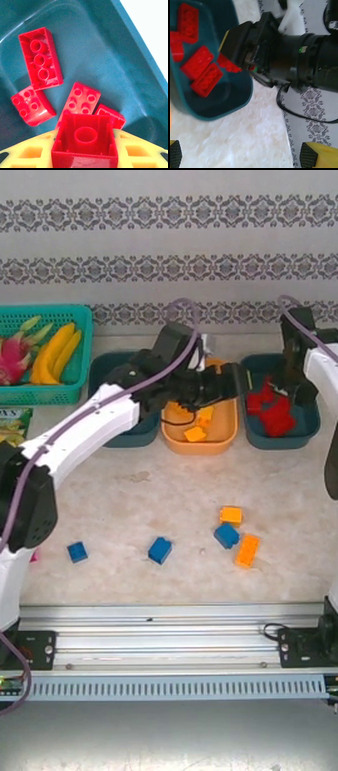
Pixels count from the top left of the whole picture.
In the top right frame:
Which one is deeper in the image, the spot at pixel (299, 26) or the spot at pixel (231, 1)?
spot at pixel (231, 1)
Please estimate how far the spot at pixel (277, 165) lies from the spot at pixel (215, 164). Report lengths in cm.
23.5
How much more distant from the viewpoint is the spot at pixel (277, 165) than the spot at pixel (219, 137) (cm)?
14.5
How far does the spot at pixel (171, 142) lie from the point of view of this shot (cm)?
8.1
Along the viewing direction, how far away is the spot at pixel (215, 164) (cm)?
31.5
Tell me the distance from the camera to the spot at pixel (307, 122). Report lengths in cm.
58.5
Distance from the spot at pixel (171, 142) to the spot at pixel (231, 1) (cm)?
31.4
